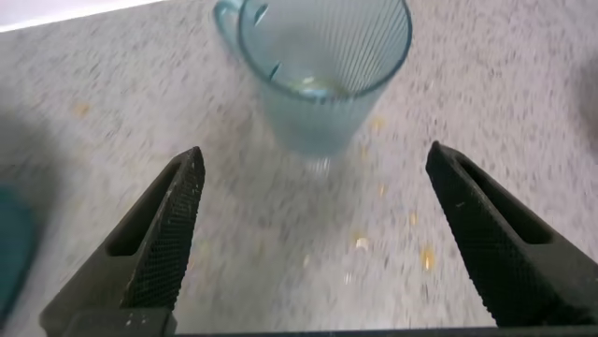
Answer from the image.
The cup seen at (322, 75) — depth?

9.6 inches

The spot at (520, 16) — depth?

10.5 inches

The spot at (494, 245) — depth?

3.2 inches

